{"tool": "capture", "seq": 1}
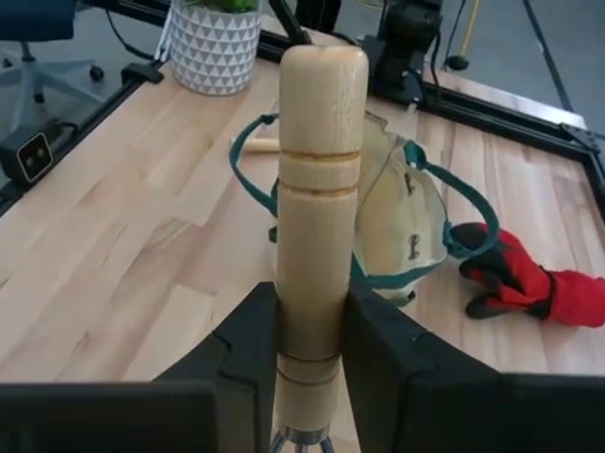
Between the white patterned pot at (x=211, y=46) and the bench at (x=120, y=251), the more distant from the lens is the white patterned pot.
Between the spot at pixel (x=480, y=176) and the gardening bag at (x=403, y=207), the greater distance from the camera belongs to the spot at pixel (x=480, y=176).
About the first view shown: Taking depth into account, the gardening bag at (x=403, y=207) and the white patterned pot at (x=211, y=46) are 0.362 metres apart.
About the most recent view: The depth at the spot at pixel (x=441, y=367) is 0.065 metres.
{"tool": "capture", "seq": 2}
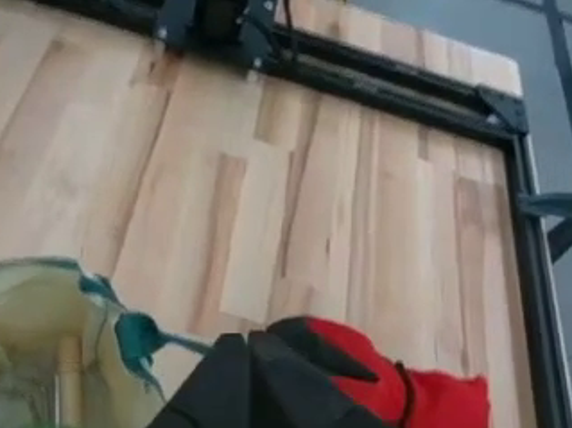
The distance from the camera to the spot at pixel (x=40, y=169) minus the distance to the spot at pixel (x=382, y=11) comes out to -1.981 metres.
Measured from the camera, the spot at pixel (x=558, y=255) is 0.679 metres away.
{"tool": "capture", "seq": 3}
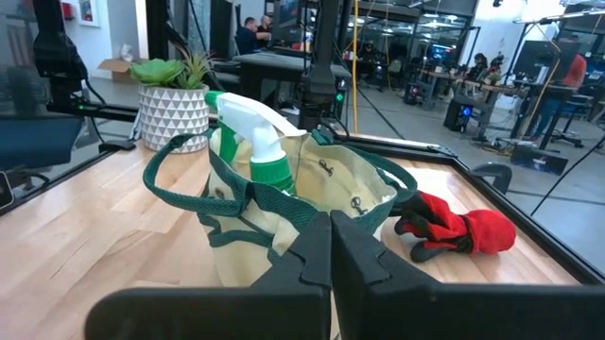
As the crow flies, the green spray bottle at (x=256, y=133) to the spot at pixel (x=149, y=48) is 0.588 metres.
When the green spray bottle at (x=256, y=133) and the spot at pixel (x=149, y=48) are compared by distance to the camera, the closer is the green spray bottle at (x=256, y=133).
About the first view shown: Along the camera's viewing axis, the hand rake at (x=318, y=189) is 0.085 metres out.
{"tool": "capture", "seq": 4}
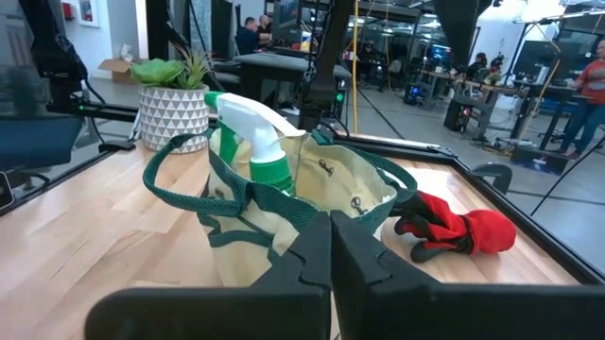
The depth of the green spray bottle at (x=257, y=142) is 0.227 metres.
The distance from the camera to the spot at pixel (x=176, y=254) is 0.339 metres.
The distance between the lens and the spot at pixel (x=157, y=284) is 0.297 metres.
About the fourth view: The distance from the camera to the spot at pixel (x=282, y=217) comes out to 0.192 metres.
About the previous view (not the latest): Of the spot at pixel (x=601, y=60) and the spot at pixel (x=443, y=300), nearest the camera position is the spot at pixel (x=443, y=300).
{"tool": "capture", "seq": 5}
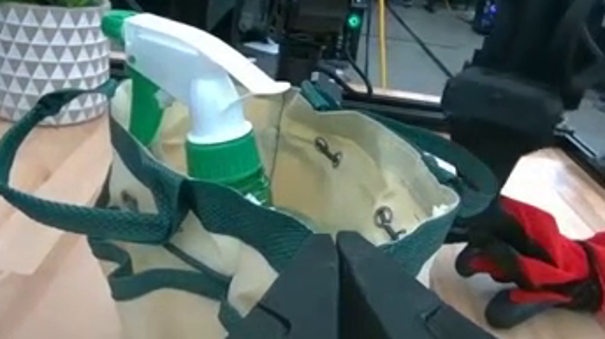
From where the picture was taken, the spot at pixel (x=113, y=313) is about 0.343 metres away.
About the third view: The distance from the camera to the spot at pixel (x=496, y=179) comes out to 0.663 metres.
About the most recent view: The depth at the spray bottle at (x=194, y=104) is 0.227 metres.
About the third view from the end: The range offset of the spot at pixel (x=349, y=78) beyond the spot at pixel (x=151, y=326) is 1.194 metres.
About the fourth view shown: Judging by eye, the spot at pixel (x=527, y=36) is 4.428 metres from the camera.
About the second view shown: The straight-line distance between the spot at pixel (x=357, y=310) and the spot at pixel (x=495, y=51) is 2.318 metres.
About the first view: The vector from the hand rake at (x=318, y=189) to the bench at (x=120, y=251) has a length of 0.375 metres.
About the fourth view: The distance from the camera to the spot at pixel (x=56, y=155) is 1.267 metres.
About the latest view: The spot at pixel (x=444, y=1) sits 6.074 metres from the camera.
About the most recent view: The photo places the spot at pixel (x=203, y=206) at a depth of 0.199 metres.
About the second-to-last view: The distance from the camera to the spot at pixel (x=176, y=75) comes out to 0.571 metres.
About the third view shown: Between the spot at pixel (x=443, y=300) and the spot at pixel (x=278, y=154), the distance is 0.200 metres.
